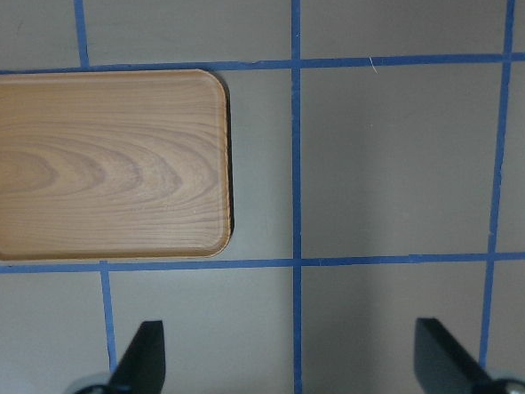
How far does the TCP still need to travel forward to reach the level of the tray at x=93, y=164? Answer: 337 mm in the pointing direction.
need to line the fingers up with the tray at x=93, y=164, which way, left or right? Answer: Left.
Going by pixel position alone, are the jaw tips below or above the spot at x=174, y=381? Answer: In the photo, the jaw tips are above the spot at x=174, y=381.
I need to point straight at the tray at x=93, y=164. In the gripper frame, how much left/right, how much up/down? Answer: Move 205 mm left and 42 mm up.
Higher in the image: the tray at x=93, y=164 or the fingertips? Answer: In the image, the tray at x=93, y=164 appears higher than the fingertips.
